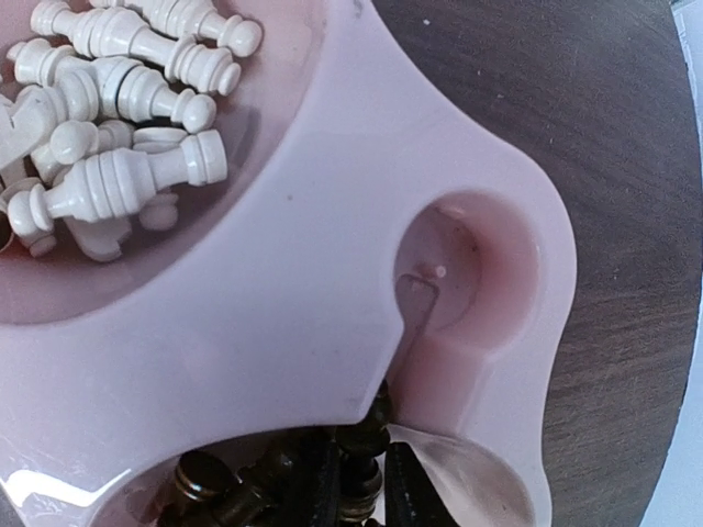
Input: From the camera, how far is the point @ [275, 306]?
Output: The photo places the point @ [275, 306] at a depth of 2.4 in.
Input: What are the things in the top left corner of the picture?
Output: They are white chess pieces lying in a pile.
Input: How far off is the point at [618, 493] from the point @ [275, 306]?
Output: Measured point to point, the point @ [275, 306] and the point at [618, 493] are 9.8 in apart.
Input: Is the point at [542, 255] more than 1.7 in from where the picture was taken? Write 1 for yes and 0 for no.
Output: 1
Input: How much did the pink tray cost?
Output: I can't tell the tray's price from this photo.
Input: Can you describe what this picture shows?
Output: A pink plastic tray with hollow compartments sits on a dark wood-grain surface, holding glossy white chess pieces in one compartment and dark pieces in another.
